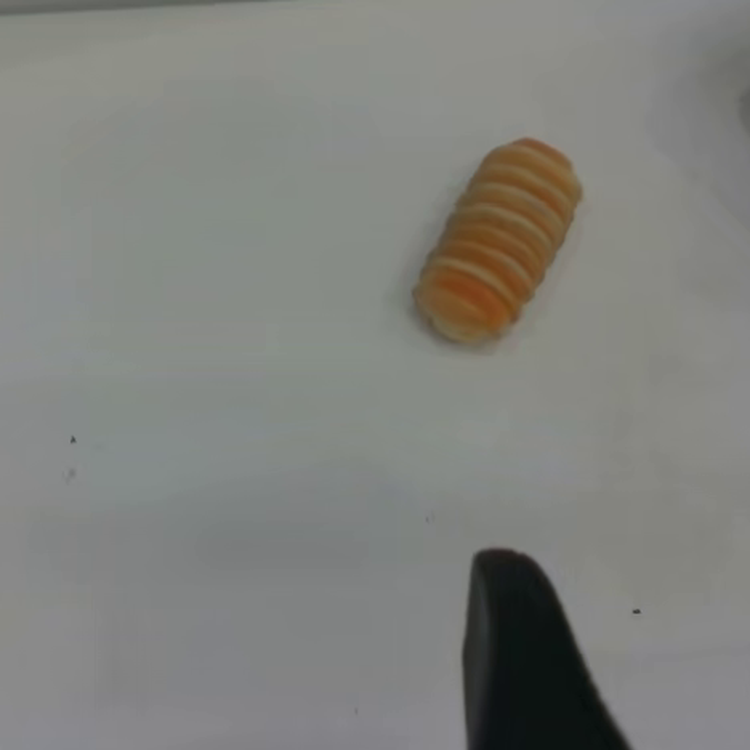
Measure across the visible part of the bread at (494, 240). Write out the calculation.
Physical span ≈ 6.3 cm
Opposite edges: (450, 215), (545, 268)
Span in pixels = √((545 − 450)² + (268 − 215)²) = 109 px
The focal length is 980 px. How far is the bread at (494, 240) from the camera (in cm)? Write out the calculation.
Distance = focal length × physical span ÷ span in pixels = 980 × 6.3 ÷ 109 = 56.6 cm
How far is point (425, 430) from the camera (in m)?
0.531
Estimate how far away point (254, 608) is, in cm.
48.0
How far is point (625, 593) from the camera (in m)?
0.482
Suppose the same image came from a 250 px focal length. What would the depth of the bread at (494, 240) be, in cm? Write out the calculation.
Distance = focal length × physical span ÷ span in pixels = 250 × 6.3 ÷ 109 = 14.4 cm
